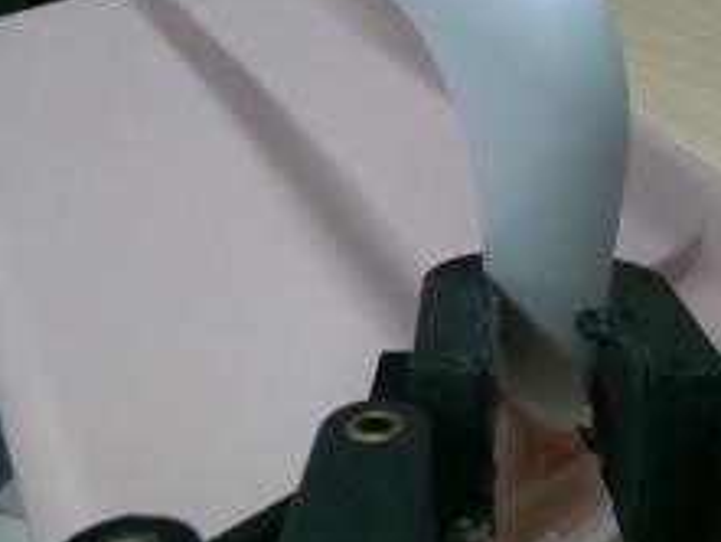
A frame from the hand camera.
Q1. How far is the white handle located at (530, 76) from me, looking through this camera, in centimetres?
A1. 7.3 centimetres

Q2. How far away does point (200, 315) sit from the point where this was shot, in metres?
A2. 0.143 metres

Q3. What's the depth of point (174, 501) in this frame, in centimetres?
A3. 10.7 centimetres

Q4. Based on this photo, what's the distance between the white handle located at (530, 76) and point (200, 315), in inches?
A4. 3.5 inches

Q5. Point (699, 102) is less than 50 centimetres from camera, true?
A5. yes

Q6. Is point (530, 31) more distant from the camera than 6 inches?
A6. no

